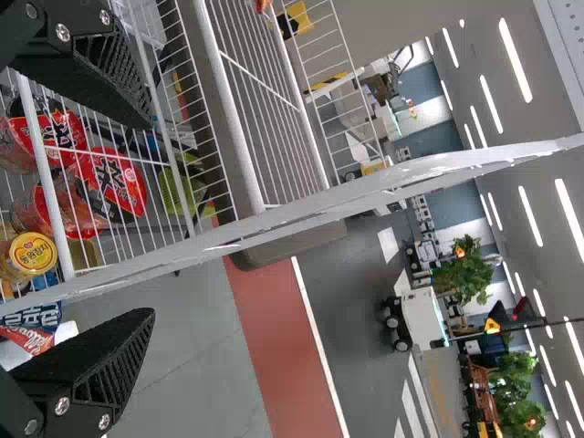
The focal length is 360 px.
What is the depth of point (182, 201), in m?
0.669
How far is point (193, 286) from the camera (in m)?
1.658
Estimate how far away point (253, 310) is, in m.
2.068
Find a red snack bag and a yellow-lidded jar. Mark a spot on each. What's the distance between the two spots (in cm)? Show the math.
Red snack bag: at (59, 123), depth ~ 65.9 cm
Yellow-lidded jar: at (27, 255), depth ~ 60.5 cm
Difference across the image ~ 24.1 cm
Depth difference = 65.9 - 60.5 = 5.4 cm
Straight-line distance = sqrt(difference across the image**2 + depth difference**2) = sqrt(24.1**2 + 5.4**2) = 24.7 cm
